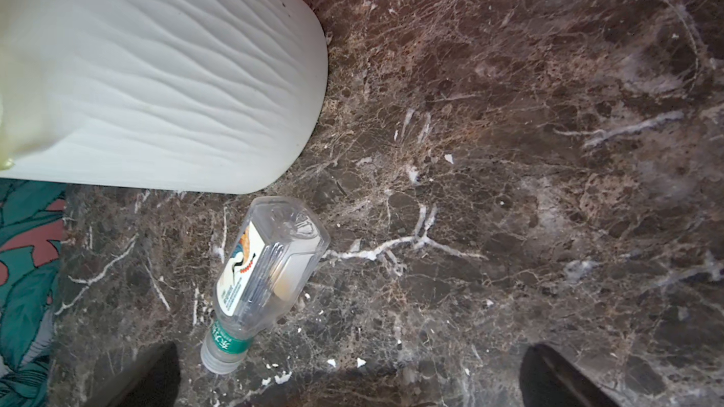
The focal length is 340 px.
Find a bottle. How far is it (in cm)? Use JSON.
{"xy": [285, 239], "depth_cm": 25.2}
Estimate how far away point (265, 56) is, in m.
0.27
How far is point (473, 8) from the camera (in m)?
0.27
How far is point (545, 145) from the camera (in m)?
0.22
